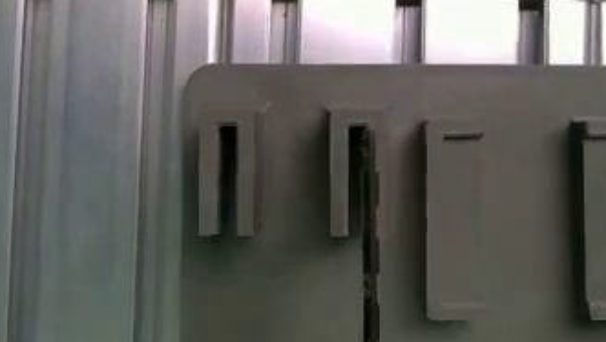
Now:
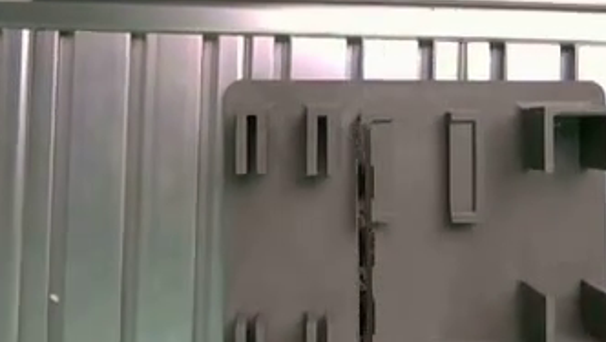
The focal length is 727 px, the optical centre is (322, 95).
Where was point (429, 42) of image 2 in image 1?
[537, 1]
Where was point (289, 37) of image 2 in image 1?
out of view
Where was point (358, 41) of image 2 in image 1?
out of view
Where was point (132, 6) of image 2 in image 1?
out of view
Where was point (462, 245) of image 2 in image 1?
out of view
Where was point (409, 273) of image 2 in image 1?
out of view
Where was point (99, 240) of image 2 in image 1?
out of view
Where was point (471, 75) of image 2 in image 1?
out of view
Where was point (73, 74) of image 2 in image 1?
out of view
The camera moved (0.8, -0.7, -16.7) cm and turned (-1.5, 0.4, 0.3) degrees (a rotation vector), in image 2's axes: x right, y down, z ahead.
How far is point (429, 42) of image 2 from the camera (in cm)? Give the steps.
In image 1: (537, 1)
Lens distortion: small
Without the rotation = (537, 1) rotated by (1.5, -0.4, -0.3) degrees = (532, -19)
Parallax in x = 532 - 429 = 103 px
Pixels from centre = 532 - 322 = 210 px
Depth = (focal length × move right - pixels from centre × move ahead) / parallax = (727 × 0.8 - 210 × (-16.7)) / 103 = (581.6 - (-3507)) / 103 = 4088.6 / 103 = 39.7 cm
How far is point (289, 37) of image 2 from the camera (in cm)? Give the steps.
In image 1: out of view, so can't triangulate
Estimated depth ≈ 39.7 cm
